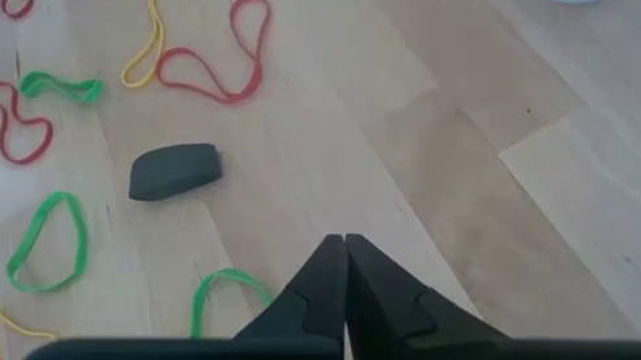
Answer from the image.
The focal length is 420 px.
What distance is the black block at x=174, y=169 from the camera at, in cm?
22.3 cm
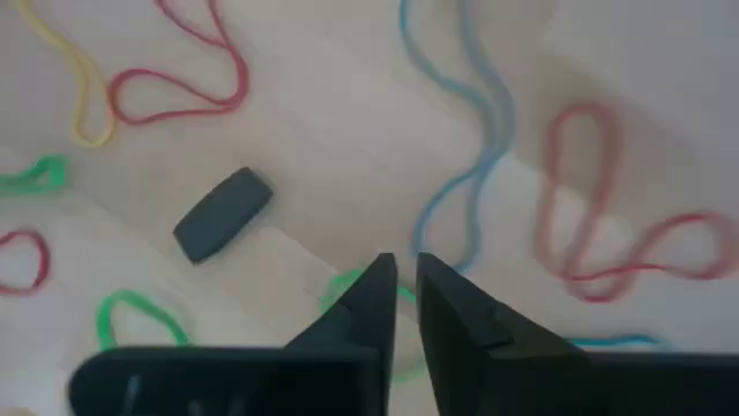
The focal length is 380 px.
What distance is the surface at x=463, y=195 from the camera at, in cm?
18.0 cm
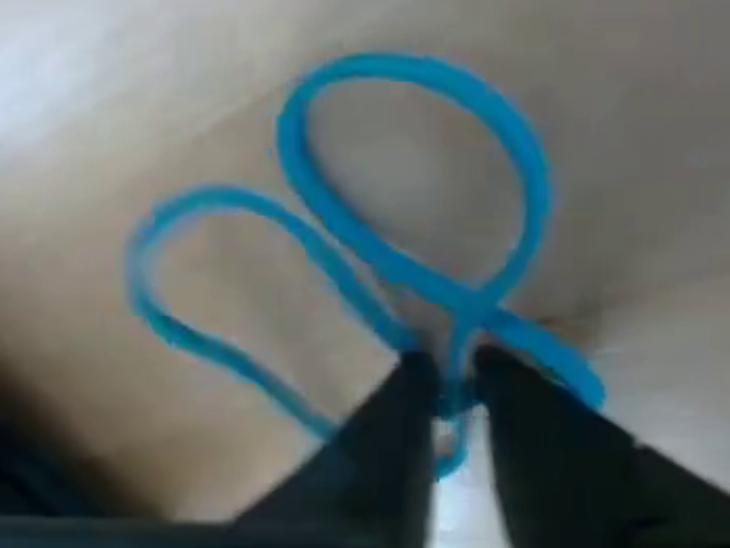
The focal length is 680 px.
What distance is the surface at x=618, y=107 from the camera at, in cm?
7.2 cm
